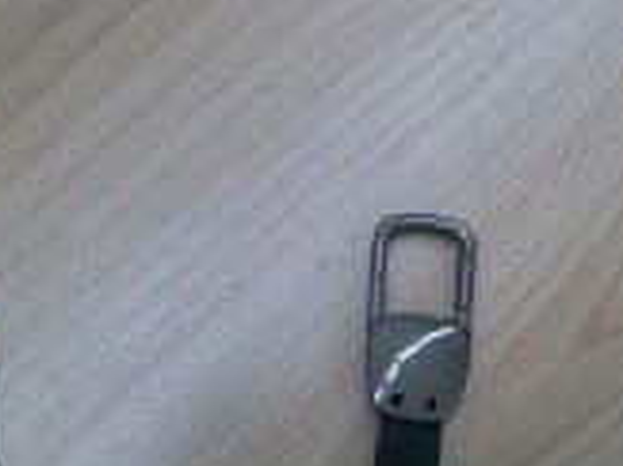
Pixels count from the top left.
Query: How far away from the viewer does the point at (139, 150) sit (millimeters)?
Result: around 183 mm
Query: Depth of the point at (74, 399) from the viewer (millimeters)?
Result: around 171 mm
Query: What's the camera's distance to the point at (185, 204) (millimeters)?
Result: around 180 mm
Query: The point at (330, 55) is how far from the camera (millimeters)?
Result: around 188 mm
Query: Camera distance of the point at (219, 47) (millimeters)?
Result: around 188 mm
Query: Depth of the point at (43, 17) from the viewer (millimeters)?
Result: around 189 mm
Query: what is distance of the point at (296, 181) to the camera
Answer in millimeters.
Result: around 181 mm
